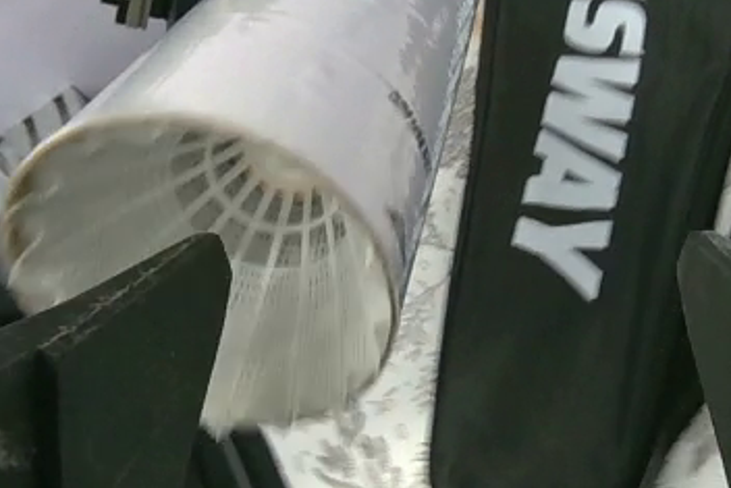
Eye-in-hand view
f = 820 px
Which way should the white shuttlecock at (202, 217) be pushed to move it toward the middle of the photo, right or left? right
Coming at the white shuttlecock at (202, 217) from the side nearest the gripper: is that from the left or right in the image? right
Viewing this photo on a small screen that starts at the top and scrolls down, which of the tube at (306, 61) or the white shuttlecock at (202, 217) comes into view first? the tube
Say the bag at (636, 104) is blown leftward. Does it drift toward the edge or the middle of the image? the middle
